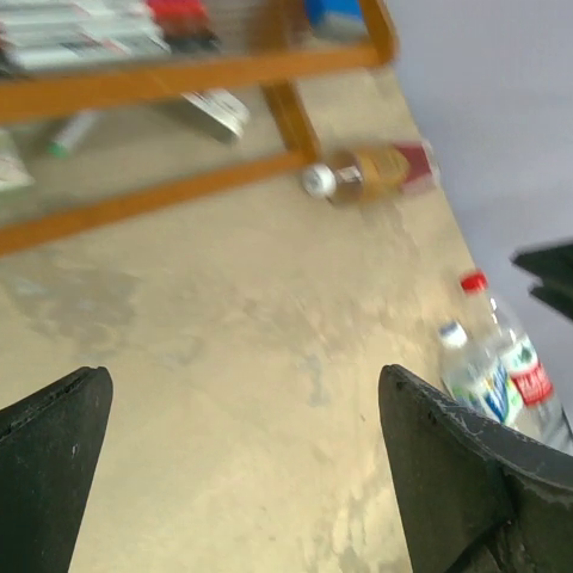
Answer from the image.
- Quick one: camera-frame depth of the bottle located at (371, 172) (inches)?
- 22.2 inches
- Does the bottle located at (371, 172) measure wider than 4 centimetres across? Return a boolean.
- true
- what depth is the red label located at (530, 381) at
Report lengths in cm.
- 66.2 centimetres
